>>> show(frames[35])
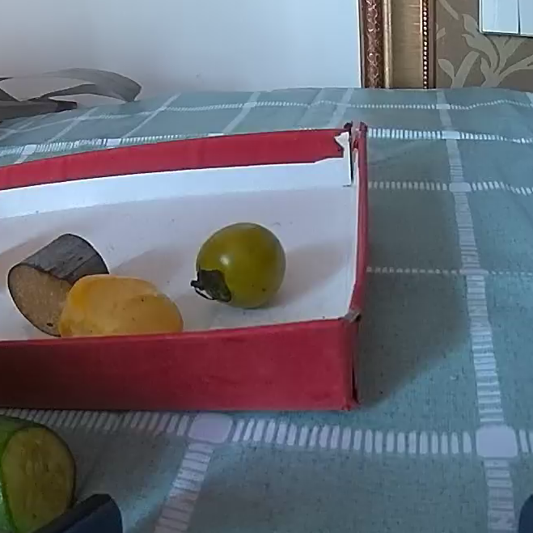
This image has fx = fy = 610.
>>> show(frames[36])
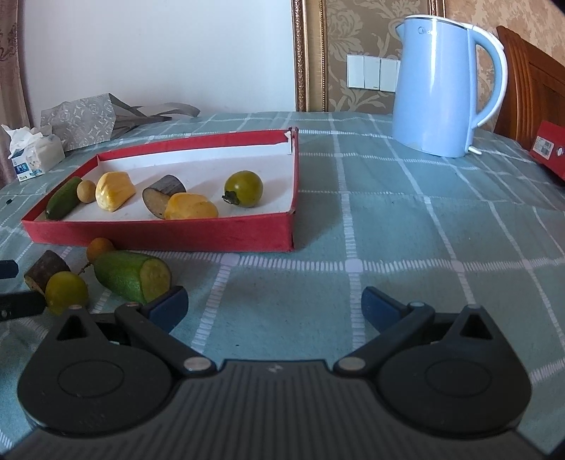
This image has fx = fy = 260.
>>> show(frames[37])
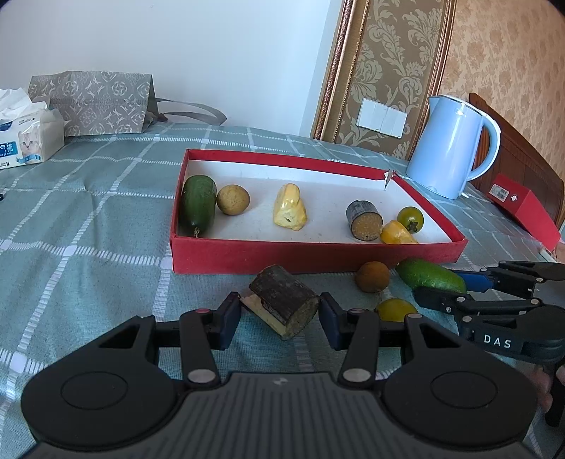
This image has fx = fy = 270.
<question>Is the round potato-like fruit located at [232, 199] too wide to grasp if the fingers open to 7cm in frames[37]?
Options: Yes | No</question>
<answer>No</answer>
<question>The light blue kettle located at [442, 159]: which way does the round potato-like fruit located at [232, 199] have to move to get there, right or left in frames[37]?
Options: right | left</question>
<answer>right</answer>
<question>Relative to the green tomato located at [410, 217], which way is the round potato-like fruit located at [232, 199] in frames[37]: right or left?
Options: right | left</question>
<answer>left</answer>
